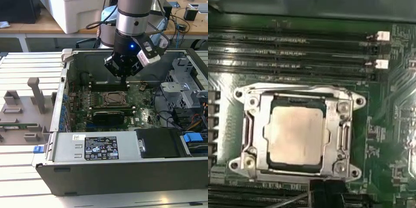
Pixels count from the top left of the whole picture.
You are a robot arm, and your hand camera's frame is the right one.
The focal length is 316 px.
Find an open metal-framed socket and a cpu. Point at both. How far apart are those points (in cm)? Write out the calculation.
Open metal-framed socket: at (250, 140), depth ≈ 24.3 cm
Cpu: at (295, 136), depth ≈ 24.0 cm
Offset in the image plane ≈ 3.5 cm
Depth offset = 24.3 - 24.0 = 0.3 cm
Total distance = sqrt(offset in the image plane^2 + depth offset^2) = sqrt(3.5^2 + 0.3^2) = 3.5 cm
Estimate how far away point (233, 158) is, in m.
0.25
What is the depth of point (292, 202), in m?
0.24
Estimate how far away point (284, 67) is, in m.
0.25
